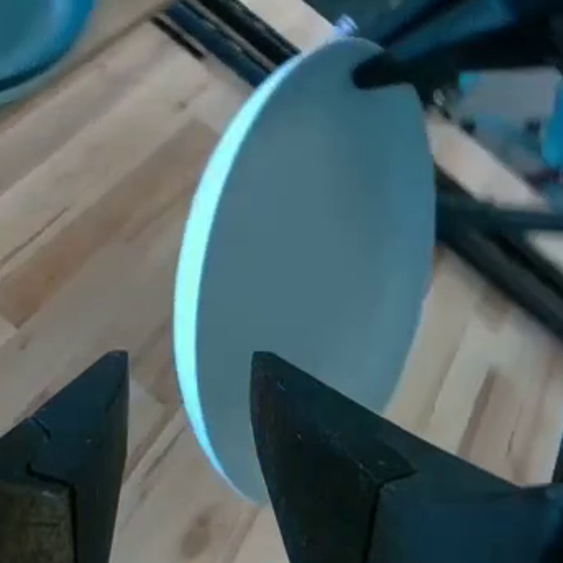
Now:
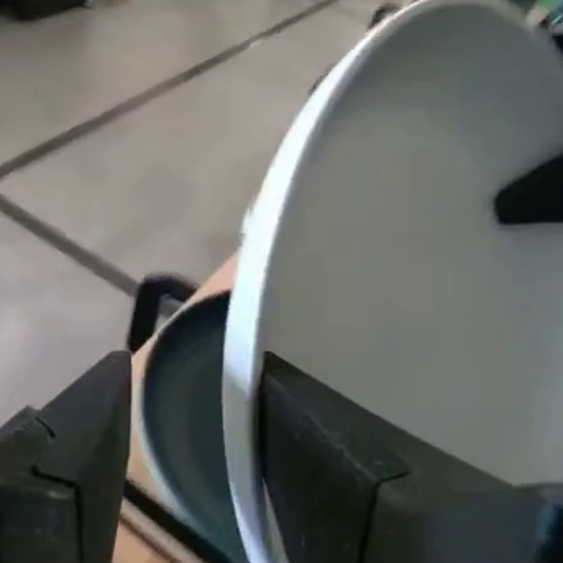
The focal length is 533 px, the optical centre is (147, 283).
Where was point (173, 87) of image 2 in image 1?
out of view
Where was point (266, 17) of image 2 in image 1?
out of view
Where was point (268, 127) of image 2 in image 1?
out of view
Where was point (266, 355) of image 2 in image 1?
on the gripper
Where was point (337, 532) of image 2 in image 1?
on the gripper
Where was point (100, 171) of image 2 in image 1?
out of view
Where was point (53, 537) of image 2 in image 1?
on the gripper
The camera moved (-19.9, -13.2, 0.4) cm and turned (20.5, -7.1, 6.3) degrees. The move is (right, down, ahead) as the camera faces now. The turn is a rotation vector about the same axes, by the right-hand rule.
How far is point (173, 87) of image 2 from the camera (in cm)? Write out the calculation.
In image 1: out of view, so can't triangulate
Depth ≈ 312.1 cm
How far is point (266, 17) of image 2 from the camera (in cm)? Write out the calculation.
In image 1: out of view, so can't triangulate
Depth ≈ 429.0 cm
